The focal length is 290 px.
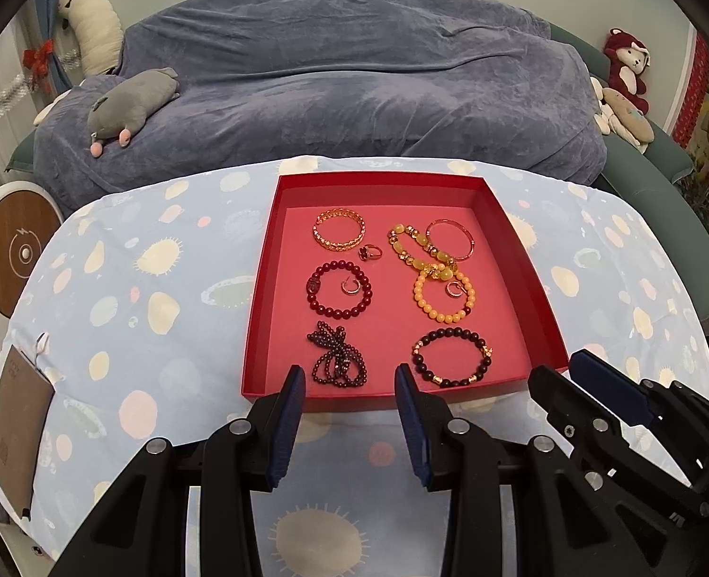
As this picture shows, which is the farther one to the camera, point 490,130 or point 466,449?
point 490,130

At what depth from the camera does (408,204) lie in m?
0.343

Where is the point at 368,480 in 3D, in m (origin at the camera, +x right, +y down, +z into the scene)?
(0.011, 0.137, 0.176)

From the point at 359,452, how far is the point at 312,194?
270 mm

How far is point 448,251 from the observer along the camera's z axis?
302 mm

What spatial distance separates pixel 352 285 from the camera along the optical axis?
27.5cm

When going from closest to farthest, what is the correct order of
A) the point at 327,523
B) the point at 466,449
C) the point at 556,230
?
the point at 466,449, the point at 327,523, the point at 556,230

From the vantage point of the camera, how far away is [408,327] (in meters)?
0.250

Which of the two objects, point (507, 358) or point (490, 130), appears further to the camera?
point (490, 130)

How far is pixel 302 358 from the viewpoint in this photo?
23.0 cm

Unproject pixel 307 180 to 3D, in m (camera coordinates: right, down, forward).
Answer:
(-0.053, -0.121, 0.308)

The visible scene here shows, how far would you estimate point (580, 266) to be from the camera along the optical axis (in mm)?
303

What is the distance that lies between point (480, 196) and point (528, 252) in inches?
3.56

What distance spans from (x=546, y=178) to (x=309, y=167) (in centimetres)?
41.9

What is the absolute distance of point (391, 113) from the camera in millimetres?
712

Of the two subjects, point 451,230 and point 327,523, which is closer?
point 327,523

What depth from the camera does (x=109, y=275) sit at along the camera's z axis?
27.6 centimetres

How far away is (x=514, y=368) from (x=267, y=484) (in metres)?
0.233

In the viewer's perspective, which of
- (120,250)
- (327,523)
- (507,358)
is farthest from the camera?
(120,250)

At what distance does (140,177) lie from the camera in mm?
691

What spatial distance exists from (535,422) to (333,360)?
18.6cm

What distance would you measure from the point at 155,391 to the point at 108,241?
0.263m

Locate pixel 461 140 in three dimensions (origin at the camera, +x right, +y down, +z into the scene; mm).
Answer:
(326, -452, 764)
